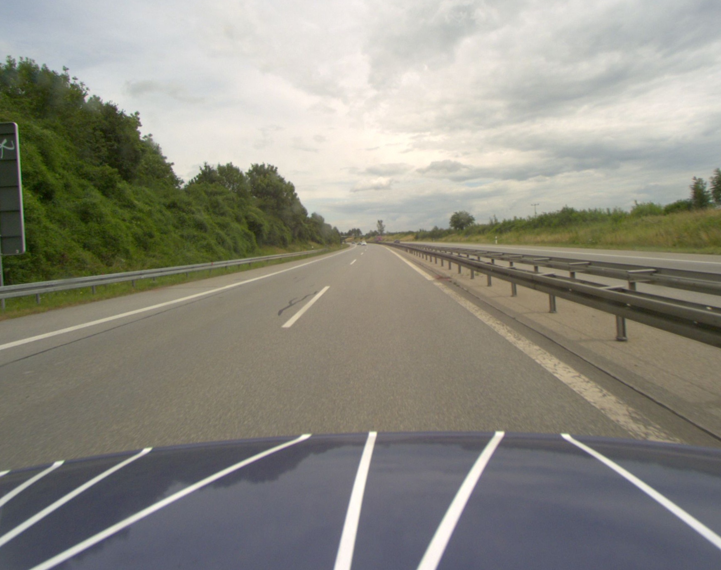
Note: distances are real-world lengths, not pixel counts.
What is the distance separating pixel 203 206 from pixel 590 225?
124ft

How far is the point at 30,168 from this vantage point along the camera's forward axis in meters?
16.3

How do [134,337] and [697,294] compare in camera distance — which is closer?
[697,294]

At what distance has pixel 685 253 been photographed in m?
19.0

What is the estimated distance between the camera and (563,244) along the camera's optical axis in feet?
107

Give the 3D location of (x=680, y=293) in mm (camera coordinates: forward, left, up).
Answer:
(5228, -4559, -109)

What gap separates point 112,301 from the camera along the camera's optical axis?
12.6 metres

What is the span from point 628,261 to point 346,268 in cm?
1393

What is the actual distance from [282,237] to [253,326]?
48.2 meters

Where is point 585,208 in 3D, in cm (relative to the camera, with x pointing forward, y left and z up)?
(4194, -2612, 889)

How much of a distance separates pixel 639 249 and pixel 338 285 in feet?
67.5

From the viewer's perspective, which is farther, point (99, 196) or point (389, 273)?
point (99, 196)

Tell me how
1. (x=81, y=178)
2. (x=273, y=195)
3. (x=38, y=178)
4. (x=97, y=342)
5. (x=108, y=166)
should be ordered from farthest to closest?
(x=273, y=195) > (x=108, y=166) > (x=81, y=178) > (x=38, y=178) > (x=97, y=342)

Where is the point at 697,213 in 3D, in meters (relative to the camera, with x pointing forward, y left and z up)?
(25.82, -24.31, 5.14)

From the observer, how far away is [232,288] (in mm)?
14698

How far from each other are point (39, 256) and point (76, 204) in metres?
4.87

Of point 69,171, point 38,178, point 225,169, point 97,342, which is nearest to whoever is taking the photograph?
point 97,342

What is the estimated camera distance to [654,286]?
623 cm

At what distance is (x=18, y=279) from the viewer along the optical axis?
13979 millimetres

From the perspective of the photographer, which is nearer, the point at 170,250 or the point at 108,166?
the point at 170,250

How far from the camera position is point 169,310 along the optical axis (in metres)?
10.2

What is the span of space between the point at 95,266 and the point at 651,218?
38209 mm

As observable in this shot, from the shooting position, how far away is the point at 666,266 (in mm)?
14174
